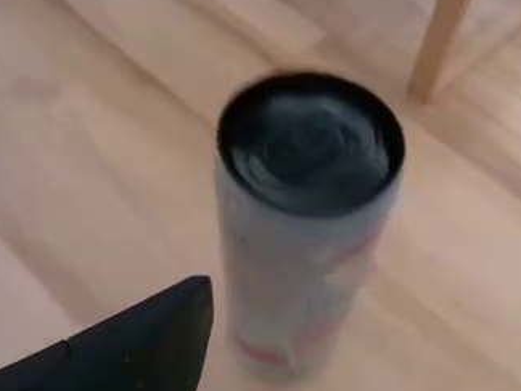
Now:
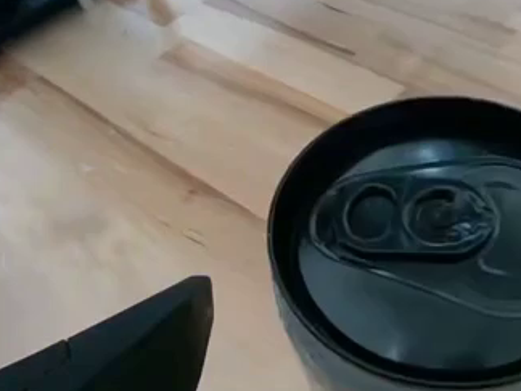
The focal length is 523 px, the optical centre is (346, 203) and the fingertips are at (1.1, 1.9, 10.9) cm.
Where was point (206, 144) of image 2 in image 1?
[155, 43]
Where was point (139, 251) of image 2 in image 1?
[89, 118]
